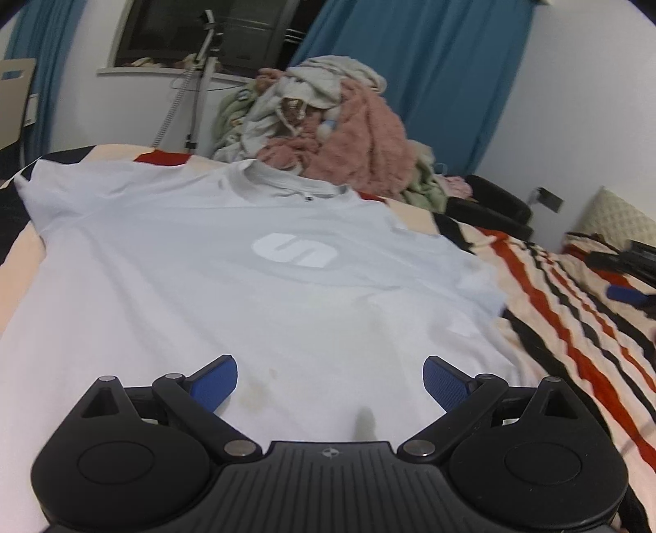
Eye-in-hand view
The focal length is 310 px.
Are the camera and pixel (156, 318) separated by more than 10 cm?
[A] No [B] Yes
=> B
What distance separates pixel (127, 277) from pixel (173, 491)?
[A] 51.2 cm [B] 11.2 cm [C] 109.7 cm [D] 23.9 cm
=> D
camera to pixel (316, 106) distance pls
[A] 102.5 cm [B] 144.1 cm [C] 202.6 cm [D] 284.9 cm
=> A
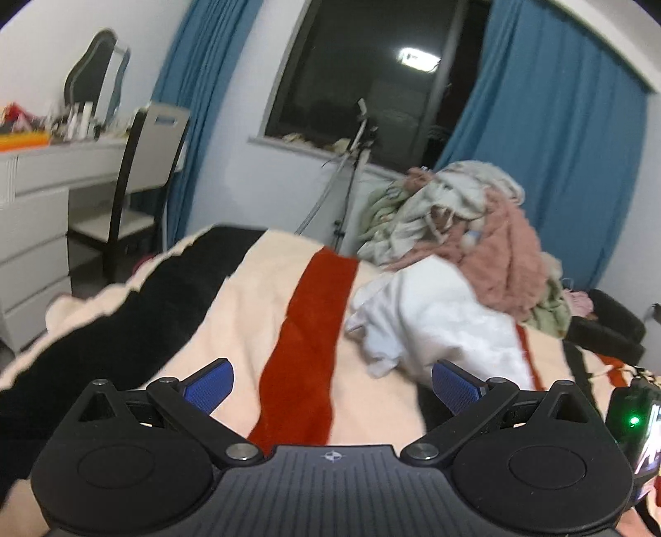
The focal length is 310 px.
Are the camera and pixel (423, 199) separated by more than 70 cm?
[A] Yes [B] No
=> A
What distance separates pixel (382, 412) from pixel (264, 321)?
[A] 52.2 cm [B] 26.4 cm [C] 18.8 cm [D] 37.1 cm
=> C
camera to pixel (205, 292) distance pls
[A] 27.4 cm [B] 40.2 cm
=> B
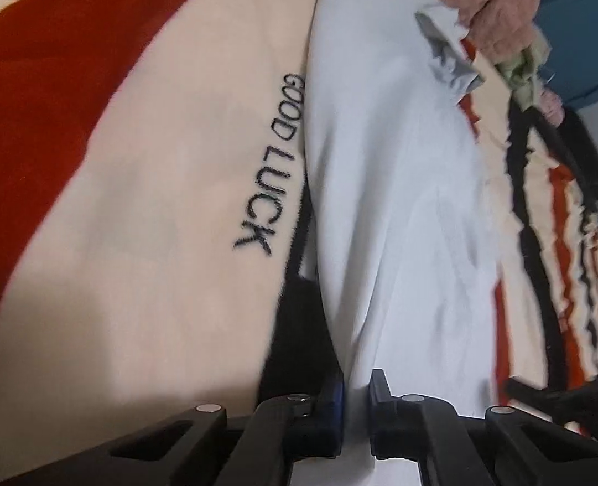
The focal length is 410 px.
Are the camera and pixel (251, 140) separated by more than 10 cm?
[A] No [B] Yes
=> B
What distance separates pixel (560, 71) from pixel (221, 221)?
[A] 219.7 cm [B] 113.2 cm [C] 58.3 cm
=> A
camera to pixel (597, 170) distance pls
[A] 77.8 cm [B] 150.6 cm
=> B
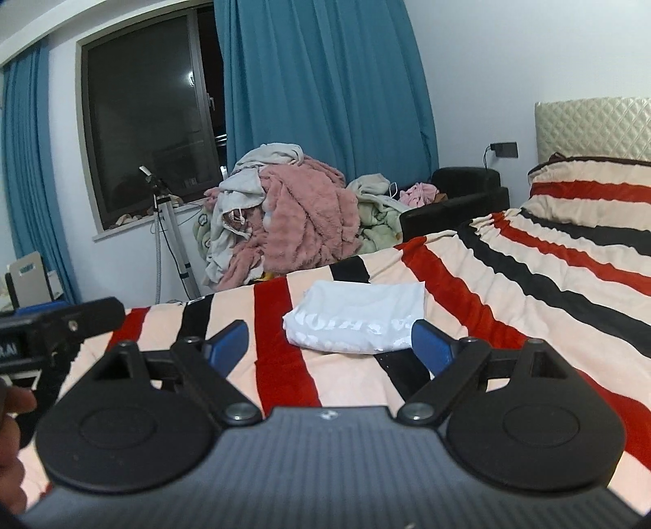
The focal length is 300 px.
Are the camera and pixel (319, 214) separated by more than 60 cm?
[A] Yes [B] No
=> A
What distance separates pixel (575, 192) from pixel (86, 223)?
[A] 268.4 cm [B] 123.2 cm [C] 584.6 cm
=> A
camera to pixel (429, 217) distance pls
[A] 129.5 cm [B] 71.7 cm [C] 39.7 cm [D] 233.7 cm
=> A
